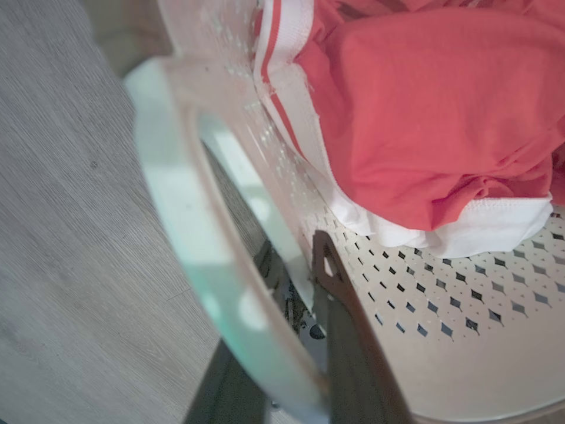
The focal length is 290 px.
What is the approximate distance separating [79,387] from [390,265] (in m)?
0.685

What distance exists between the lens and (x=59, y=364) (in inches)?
21.68

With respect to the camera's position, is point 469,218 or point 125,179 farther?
point 125,179

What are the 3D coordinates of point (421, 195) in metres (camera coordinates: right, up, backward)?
(0.070, 0.008, -0.141)

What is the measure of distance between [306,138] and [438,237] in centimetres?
10.4

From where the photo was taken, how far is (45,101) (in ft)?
1.226

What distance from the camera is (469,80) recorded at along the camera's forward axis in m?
0.113

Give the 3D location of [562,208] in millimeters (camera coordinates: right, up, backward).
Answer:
(181, 2, -167)

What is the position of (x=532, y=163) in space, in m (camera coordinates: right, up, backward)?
(0.130, 0.025, -0.136)

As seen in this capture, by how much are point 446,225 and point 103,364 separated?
0.641m

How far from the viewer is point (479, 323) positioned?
13.9cm

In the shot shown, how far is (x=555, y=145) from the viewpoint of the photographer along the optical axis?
0.130 metres

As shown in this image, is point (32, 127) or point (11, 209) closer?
point (32, 127)

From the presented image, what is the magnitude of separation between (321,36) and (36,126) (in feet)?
1.405

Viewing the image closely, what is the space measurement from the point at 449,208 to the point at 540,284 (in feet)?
0.222

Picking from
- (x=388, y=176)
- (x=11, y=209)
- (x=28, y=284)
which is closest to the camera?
(x=388, y=176)

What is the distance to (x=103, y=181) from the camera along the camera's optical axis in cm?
41.5

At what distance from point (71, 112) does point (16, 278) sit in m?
0.292

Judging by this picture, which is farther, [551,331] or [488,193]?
[488,193]

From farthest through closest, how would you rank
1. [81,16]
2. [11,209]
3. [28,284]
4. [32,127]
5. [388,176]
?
[28,284], [11,209], [32,127], [81,16], [388,176]

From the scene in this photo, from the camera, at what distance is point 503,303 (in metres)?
0.143

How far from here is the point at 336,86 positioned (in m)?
0.120

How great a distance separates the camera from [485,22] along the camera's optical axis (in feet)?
0.337
